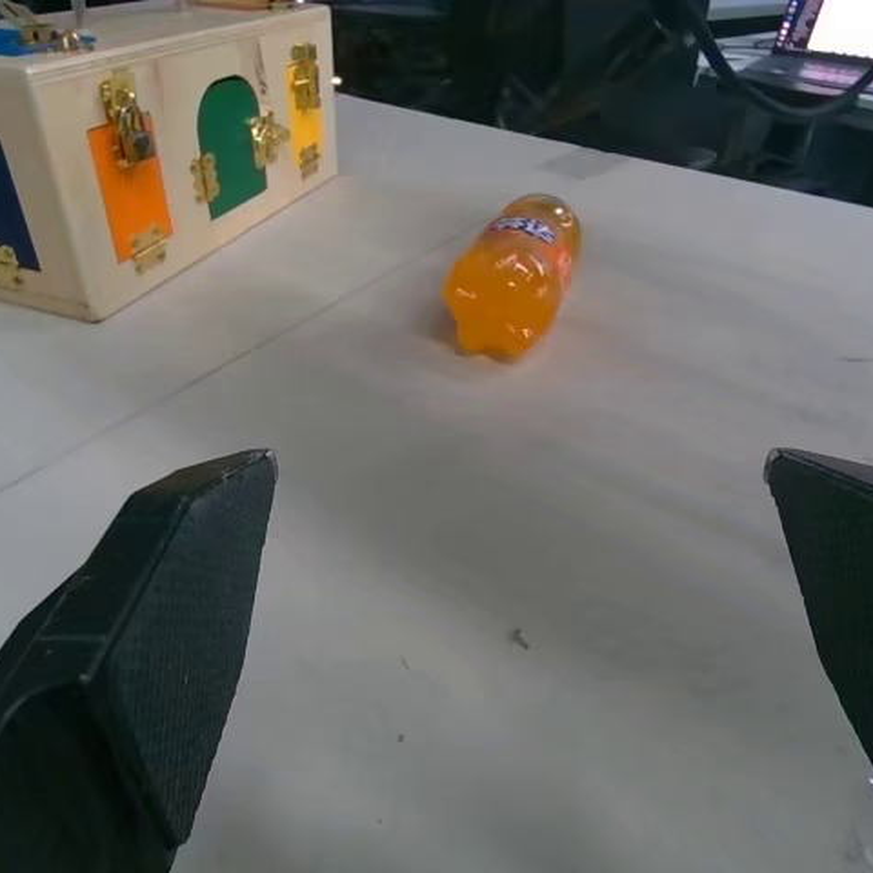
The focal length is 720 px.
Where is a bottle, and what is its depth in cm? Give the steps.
Position in the image: (504, 290)
Endpoints: (465, 252), (561, 300)
Apparent size = sqrt((561 - 465)^2 + (300 - 252)^2) = 107 px
Actual size ≈ 5.0 cm
Distance from the camera = focal length * actual size / apparent size = 720 * 5.0 / 107 = 33.6 cm
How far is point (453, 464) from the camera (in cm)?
27.4
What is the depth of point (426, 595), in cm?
22.0
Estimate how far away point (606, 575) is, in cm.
22.7
